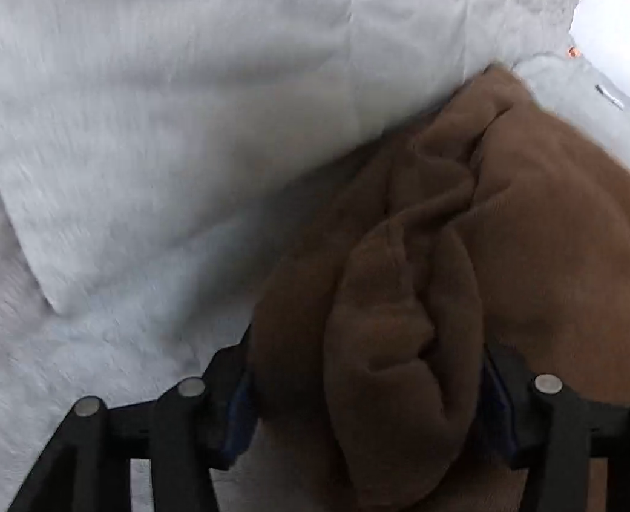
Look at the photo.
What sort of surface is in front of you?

A soft, pale grey fabric surface.

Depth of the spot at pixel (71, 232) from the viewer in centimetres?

approximately 10.0 centimetres

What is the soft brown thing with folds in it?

It's a bunched-up piece of brown fabric, perhaps a garment or blanket.

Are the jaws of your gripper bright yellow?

No, they're black.

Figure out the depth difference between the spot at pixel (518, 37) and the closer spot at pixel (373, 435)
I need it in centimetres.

approximately 31.9 centimetres

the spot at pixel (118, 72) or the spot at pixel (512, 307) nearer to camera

the spot at pixel (118, 72)

